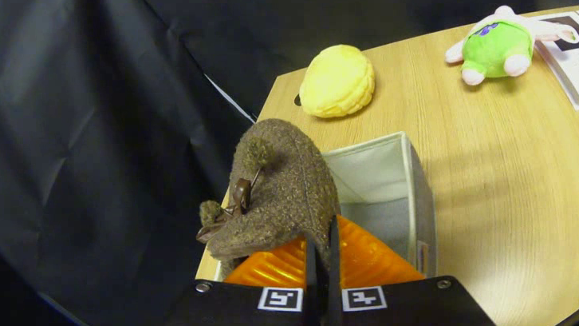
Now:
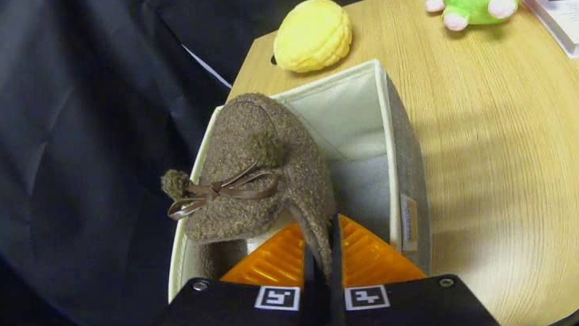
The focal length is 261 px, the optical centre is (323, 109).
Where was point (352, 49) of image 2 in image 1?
[374, 97]
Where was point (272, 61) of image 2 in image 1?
[296, 102]
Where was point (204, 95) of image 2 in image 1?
[224, 126]
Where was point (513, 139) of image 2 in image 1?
[515, 189]
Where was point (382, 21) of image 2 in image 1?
[403, 69]
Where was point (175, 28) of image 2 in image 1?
[199, 56]
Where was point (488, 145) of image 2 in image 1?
[493, 195]
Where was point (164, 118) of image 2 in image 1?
[184, 144]
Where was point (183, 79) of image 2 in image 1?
[204, 107]
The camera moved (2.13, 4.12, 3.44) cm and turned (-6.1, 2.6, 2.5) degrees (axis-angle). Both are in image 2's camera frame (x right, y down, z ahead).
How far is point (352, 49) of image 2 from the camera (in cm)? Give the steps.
In image 1: (374, 97)
Lens distortion: too large to triangulate
Depth ≈ 50.3 cm
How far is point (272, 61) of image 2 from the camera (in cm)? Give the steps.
In image 1: (296, 102)
Lens distortion: too large to triangulate
Depth ≈ 61.8 cm
